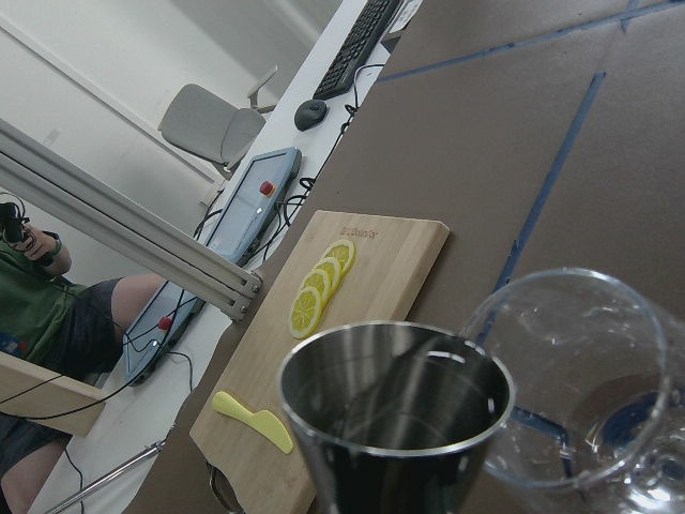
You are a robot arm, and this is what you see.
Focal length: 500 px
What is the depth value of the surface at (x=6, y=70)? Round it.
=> 7 ft
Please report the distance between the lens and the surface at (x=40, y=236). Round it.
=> 4 ft
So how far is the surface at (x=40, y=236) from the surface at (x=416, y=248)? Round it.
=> 4 ft
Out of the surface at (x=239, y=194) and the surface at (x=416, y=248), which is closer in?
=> the surface at (x=416, y=248)
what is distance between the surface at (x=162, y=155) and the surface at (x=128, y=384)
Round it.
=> 6 ft
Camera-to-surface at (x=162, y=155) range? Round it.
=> 8 ft
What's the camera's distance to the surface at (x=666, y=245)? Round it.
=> 1 ft
